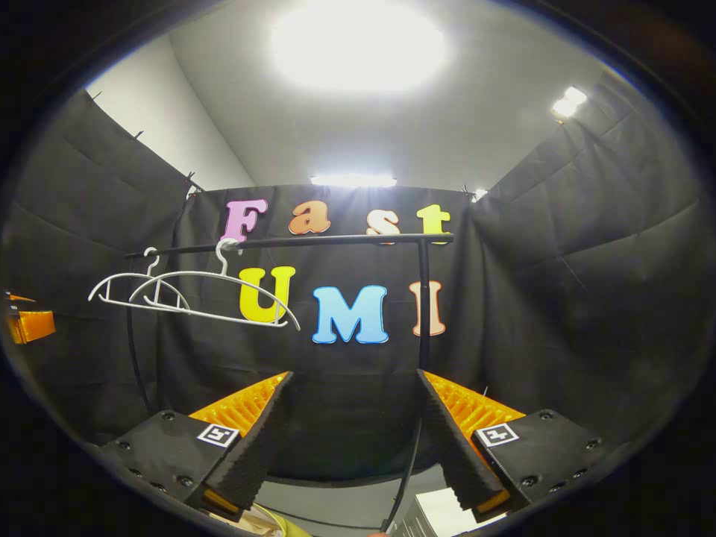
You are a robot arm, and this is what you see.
**Give me the direct distance from the point at (x=239, y=203) to the point at (x=481, y=301).
[A] 0.371 m
[B] 0.931 m
[C] 1.476 m
[D] 0.587 m**
[C]

**Give me the direct distance from the point at (x=550, y=271) to the point at (x=423, y=227).
[A] 0.446 m
[B] 0.732 m
[C] 1.200 m**
[B]

**Give me the direct distance from the point at (x=257, y=314) to the point at (x=470, y=246).
[A] 1.150 m
[B] 0.164 m
[C] 0.600 m
[D] 0.313 m**
[A]

**Is the point at (x=550, y=271) in front of the point at (x=257, y=314), as seen from the camera?
[A] Yes
[B] No**
[A]

